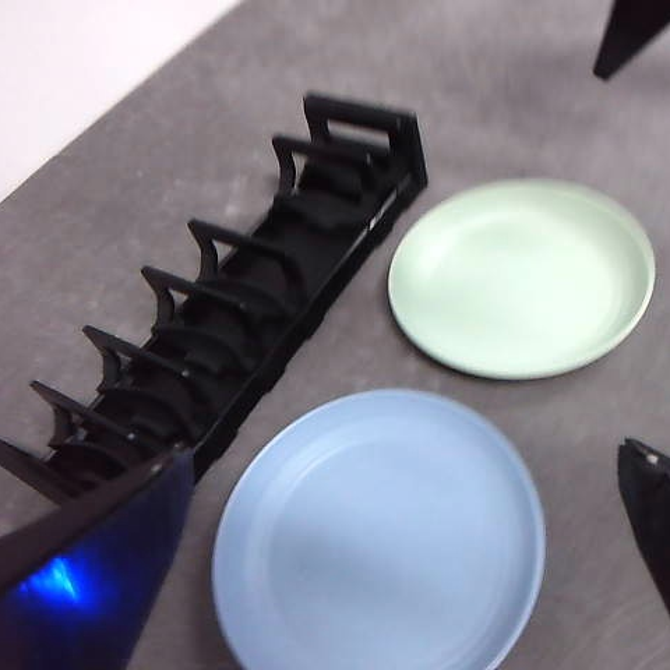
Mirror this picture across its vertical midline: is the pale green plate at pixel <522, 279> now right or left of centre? left
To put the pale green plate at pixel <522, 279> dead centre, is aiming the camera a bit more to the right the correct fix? yes
